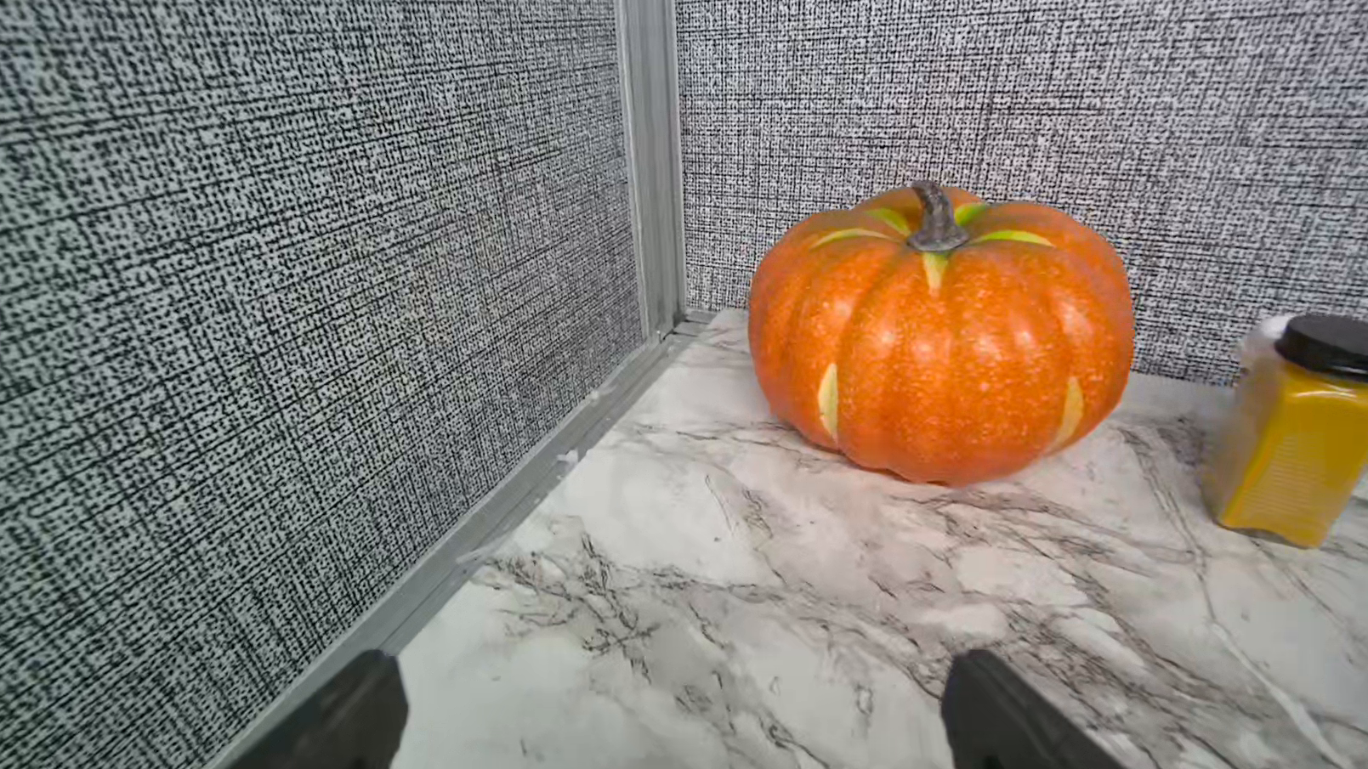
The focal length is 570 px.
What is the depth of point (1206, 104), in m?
0.387
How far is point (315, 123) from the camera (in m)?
0.278
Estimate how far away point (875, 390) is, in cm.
30.1
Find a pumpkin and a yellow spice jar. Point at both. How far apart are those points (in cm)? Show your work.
Pumpkin: at (943, 353), depth ≈ 28.4 cm
Yellow spice jar: at (1304, 443), depth ≈ 27.2 cm
Difference across the image ≈ 17.1 cm
Depth difference = 28.4 - 27.2 = 1.2 cm
Total distance = √(difference across the image² + depth difference²) = √(17.1² + 1.2²) = 17.1 cm
